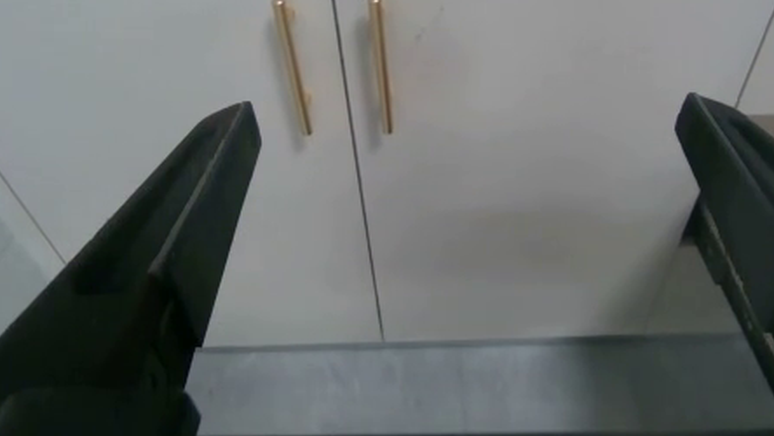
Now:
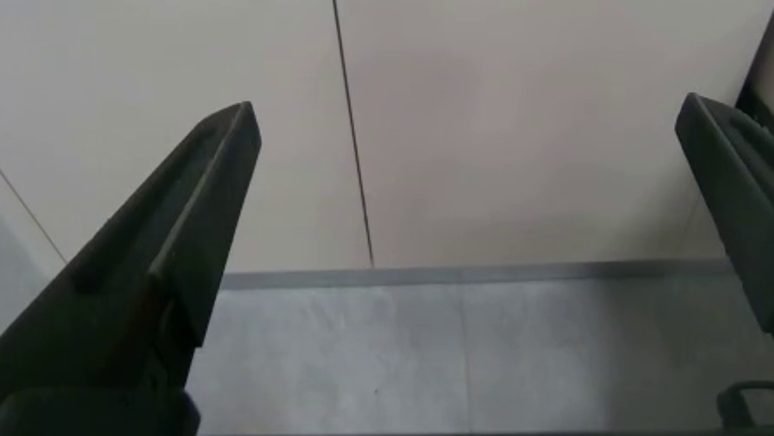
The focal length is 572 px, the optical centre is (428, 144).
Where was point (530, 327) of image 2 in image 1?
[520, 387]
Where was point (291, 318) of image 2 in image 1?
[311, 377]
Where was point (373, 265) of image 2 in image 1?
[384, 339]
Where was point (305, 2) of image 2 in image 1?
[333, 159]
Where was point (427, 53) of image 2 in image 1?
[431, 191]
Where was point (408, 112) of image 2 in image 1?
[415, 231]
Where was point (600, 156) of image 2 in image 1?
[576, 259]
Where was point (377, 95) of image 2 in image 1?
[389, 219]
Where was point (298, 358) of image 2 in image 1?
[318, 415]
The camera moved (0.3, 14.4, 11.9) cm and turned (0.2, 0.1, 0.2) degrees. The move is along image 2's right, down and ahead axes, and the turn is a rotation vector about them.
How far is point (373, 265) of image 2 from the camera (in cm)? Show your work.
Match in image 1: (384, 339)
Lens distortion: small
Without the rotation = (384, 339) rotated by (-0.2, -0.1, -0.2) degrees = (384, 341)
Disparity in y = 341 − 265 = 76 px
Pixels from centre = 341 − 144 = 197 px
Depth = (focal length × move down − pixels from centre × move ahead) / disparity = (572 × 14.4 − 197 × 11.9) / 76 = (8236.8 − 2344.3) / 76 = 5892.5 / 76 = 77.5 cm
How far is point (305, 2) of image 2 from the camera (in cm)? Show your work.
Match in image 1: (333, 159)
Lens distortion: small
Without the rotation = (333, 159) rotated by (-0.2, -0.1, -0.2) degrees = (332, 161)
Disparity in y = 161 − 2 = 159 px
Pixels from centre = 161 − 144 = 17 px
Depth = (focal length × move down − pixels from centre × move ahead) / disparity = (572 × 14.4 − 17 × 11.9) / 159 = (8236.8 − 202.3) / 159 = 8034.5 / 159 = 50.5 cm
